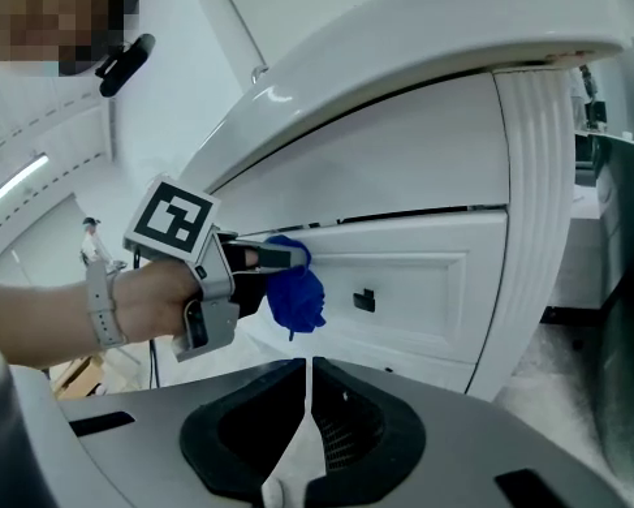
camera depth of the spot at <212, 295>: 6.0 in
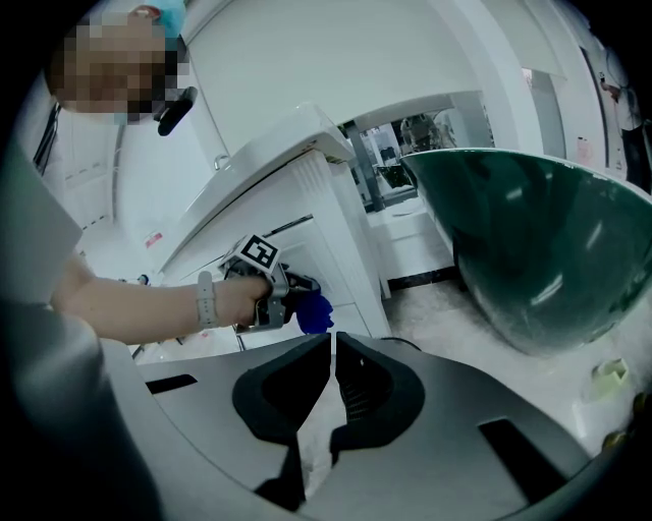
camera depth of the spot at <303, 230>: 10.7 in
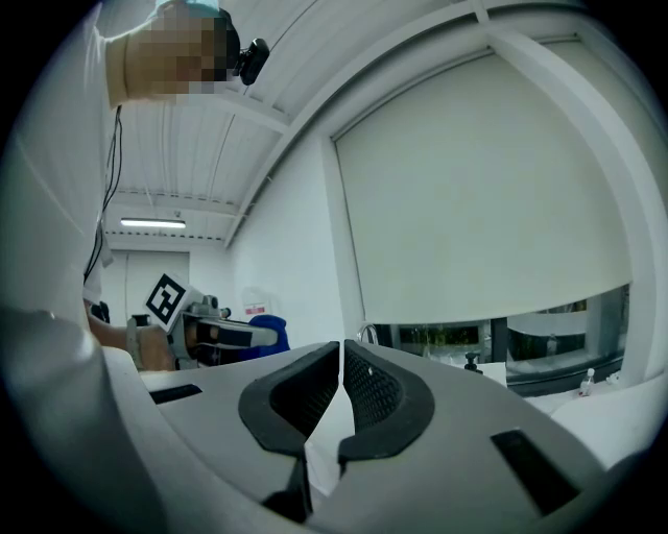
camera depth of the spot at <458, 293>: 23.9 in
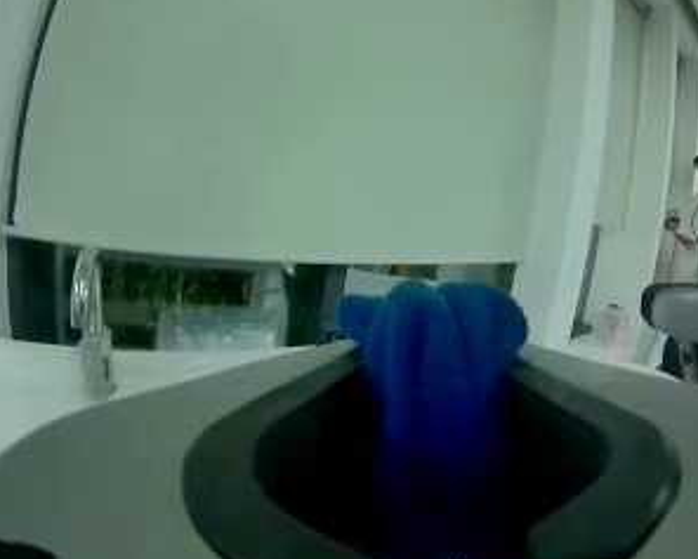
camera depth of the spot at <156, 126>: 25.9 in
